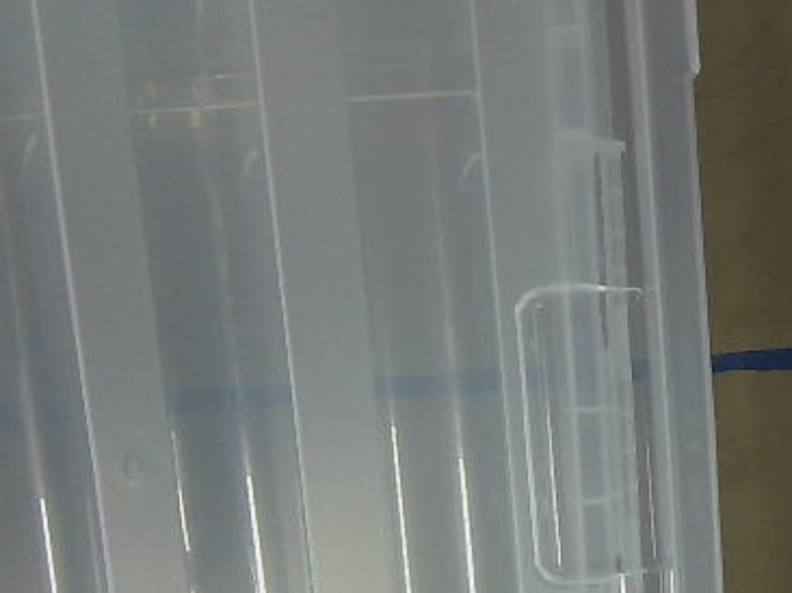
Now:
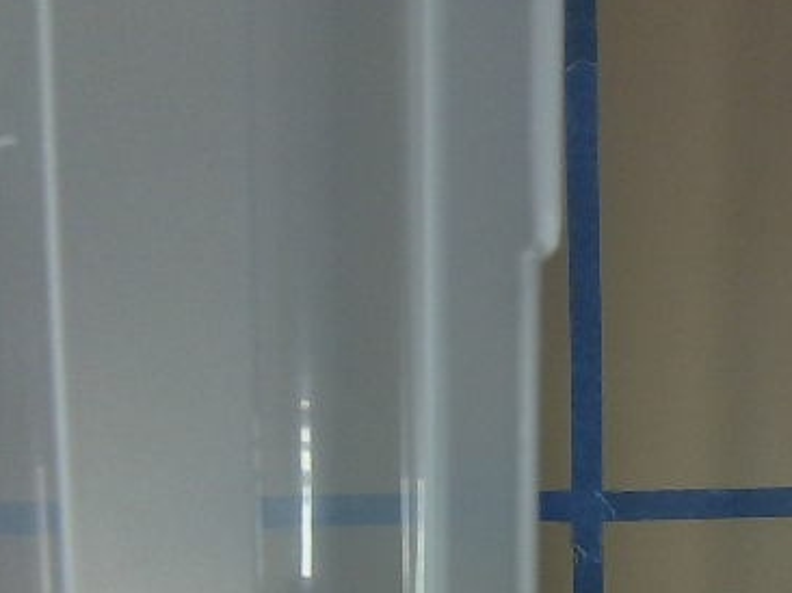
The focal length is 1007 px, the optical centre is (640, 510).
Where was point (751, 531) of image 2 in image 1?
out of view
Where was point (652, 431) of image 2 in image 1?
out of view
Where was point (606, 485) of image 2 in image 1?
out of view
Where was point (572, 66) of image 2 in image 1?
out of view
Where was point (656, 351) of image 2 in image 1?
out of view
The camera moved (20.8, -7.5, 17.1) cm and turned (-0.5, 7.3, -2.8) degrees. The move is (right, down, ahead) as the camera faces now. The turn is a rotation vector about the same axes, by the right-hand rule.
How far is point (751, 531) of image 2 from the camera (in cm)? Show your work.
Same point in image 1: out of view, so can't triangulate
Depth ≈ 33.6 cm
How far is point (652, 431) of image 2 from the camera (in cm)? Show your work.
Same point in image 1: out of view, so can't triangulate
Depth ≈ 32.7 cm
